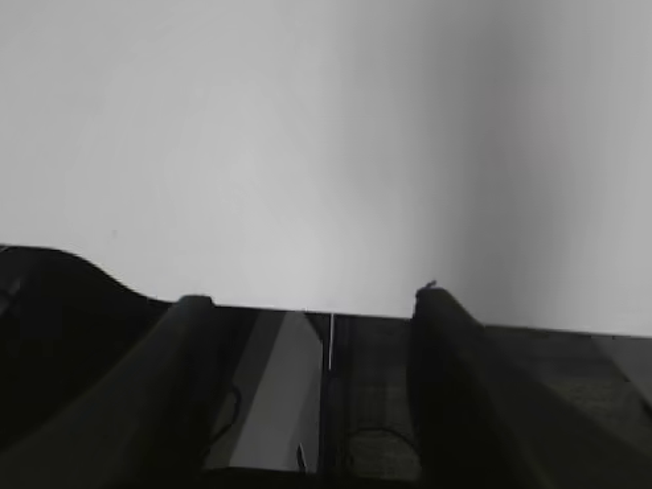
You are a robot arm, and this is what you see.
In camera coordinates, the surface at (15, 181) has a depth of thirty-one centimetres.
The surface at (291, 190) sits twenty-nine centimetres from the camera.
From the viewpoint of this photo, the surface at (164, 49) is twenty-nine centimetres away.
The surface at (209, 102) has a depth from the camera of twenty-nine centimetres.
